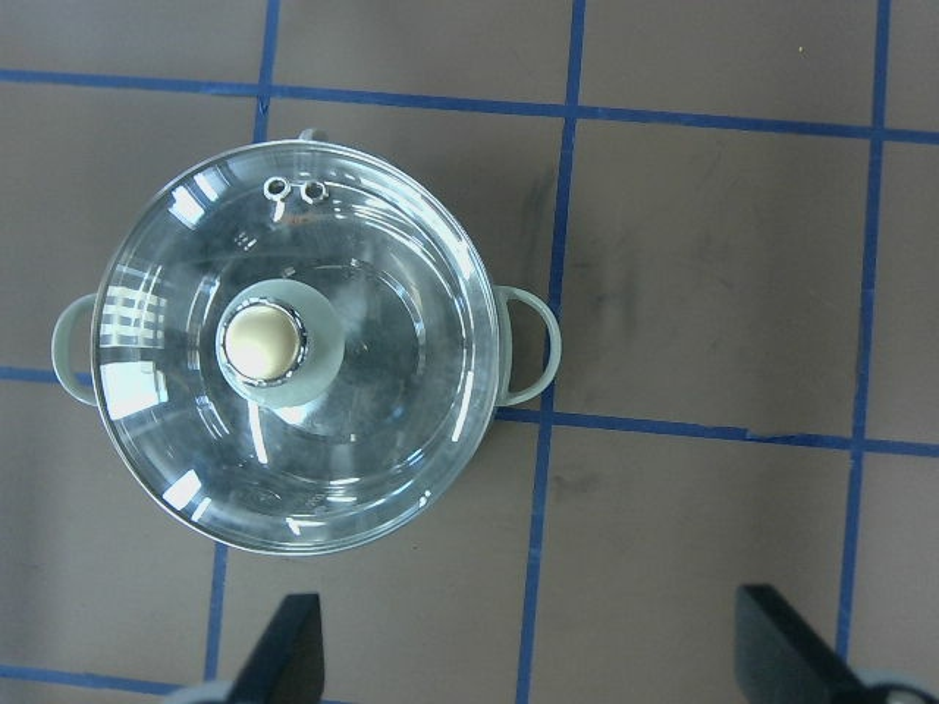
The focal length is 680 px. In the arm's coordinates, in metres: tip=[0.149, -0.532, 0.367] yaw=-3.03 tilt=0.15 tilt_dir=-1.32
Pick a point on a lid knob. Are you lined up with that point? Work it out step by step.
Lid knob: pixel (266, 336)
Spot straight below the gripper: (501, 453)
Offset right in the image ≈ -0.117 m
Offset up in the image ≈ 0.078 m
Image right, in the arm's axes = (cos(yaw), sin(yaw)) = (cos(-3.03), sin(-3.03)) = (-0.994, -0.111)
Image up, in the arm's axes = (-sin(yaw), cos(yaw)) = (0.111, -0.994)
Move = offset right × image right + offset up × image up = -0.117 × (-0.994, -0.111) + 0.078 × (0.111, -0.994) = (0.125, -0.065) m
Goal = tip + move = (0.149, -0.532) + (0.125, -0.065) = (0.274, -0.597) m
Distance to move = √(0.125² + (-0.065)²) = 0.141 m
Lined up (within 0.02 m)? 0.141 ≥ 0.02, so no
